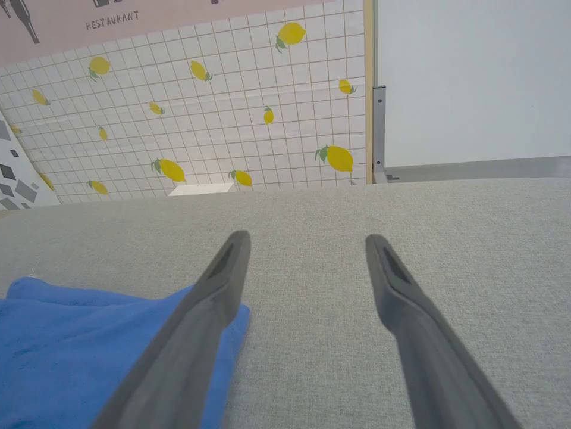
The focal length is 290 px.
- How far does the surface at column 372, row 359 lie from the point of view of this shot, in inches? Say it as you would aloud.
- Eight inches.
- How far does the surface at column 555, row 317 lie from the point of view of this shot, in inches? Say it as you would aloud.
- Eight inches.
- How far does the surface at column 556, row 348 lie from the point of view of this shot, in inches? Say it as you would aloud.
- Seven inches.
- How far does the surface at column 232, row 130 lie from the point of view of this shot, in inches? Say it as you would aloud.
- Thirty-seven inches.
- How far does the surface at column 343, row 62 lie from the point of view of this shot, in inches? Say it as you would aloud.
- Thirty-one inches.
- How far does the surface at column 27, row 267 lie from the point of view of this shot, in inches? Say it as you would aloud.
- Fifteen inches.
